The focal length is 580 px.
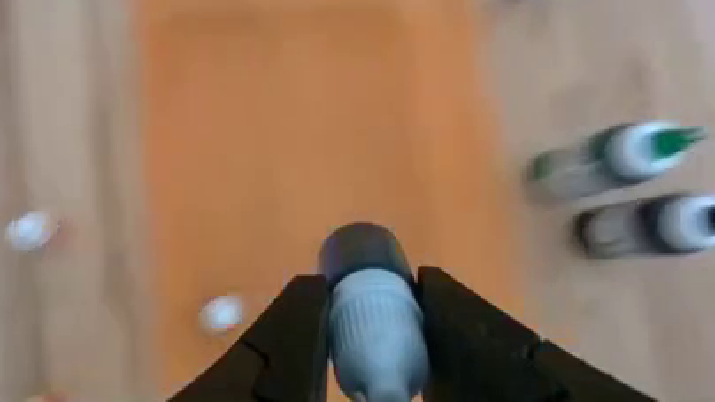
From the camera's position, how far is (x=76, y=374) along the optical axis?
0.303m

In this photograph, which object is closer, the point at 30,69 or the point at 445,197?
the point at 30,69

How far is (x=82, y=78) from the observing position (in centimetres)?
32.2

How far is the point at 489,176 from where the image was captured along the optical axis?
15.17 inches

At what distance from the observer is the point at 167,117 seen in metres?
0.332

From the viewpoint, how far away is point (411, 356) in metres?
0.086

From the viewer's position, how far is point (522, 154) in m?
0.394

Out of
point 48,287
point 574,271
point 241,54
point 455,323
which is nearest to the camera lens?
point 455,323

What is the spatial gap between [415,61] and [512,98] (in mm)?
73

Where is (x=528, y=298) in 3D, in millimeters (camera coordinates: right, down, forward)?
(111, 64, 382)

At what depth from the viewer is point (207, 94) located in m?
0.341

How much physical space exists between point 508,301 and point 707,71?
240 millimetres

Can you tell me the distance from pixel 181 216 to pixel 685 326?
34.9 centimetres

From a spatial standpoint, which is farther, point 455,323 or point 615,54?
point 615,54

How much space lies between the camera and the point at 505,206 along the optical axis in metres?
0.385

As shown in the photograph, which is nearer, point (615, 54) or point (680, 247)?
point (680, 247)

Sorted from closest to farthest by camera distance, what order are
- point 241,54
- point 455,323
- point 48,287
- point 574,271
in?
point 455,323 → point 48,287 → point 241,54 → point 574,271

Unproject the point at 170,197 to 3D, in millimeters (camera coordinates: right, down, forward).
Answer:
(-110, -2, 328)

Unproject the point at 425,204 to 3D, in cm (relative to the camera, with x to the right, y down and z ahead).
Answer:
(4.3, 0.2, 37.0)

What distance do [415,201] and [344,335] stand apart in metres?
0.285

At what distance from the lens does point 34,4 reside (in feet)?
1.049

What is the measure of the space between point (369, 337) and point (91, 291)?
0.272 meters
